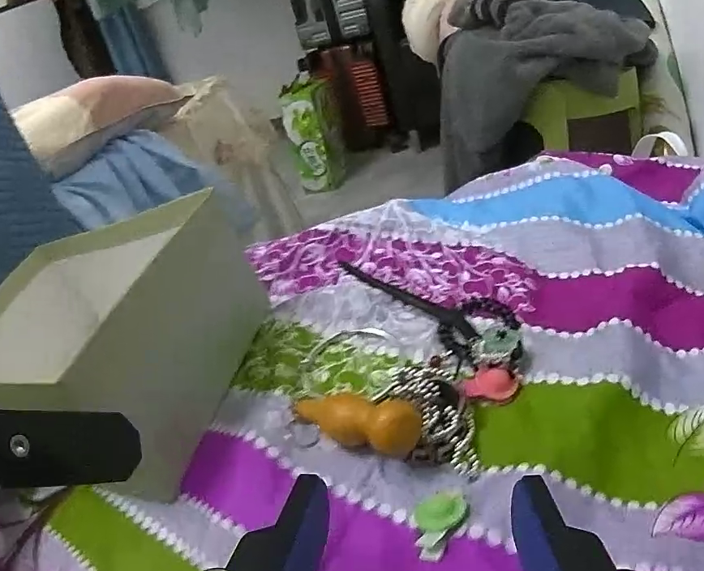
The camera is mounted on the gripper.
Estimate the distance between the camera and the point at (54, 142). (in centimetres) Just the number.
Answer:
54.6
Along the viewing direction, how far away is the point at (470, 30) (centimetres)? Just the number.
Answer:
77.8
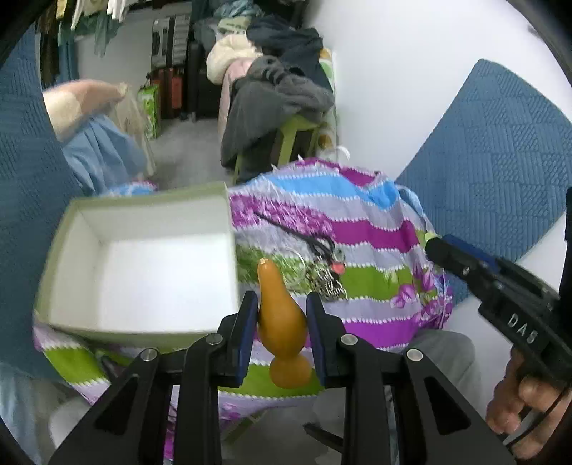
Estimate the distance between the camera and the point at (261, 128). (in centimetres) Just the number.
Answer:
70.9
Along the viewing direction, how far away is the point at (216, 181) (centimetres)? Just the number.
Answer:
104.1
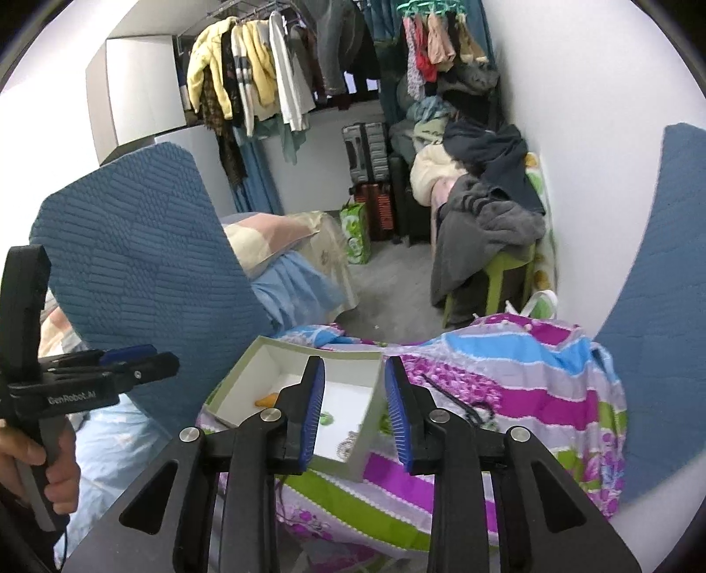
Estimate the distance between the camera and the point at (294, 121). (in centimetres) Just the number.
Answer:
111.9
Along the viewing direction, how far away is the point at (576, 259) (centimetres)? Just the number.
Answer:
61.4
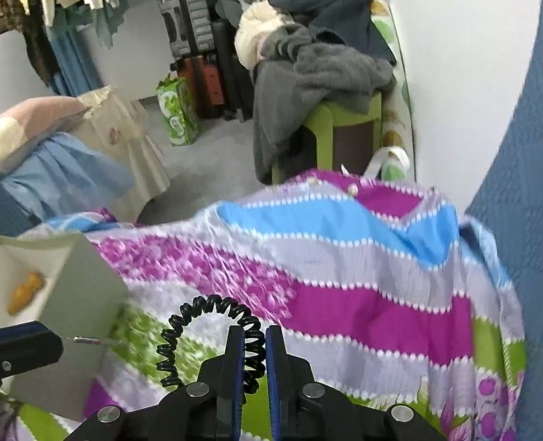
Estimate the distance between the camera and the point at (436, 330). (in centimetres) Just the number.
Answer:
25.2
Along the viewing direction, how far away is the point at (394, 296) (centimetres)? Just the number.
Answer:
28.9
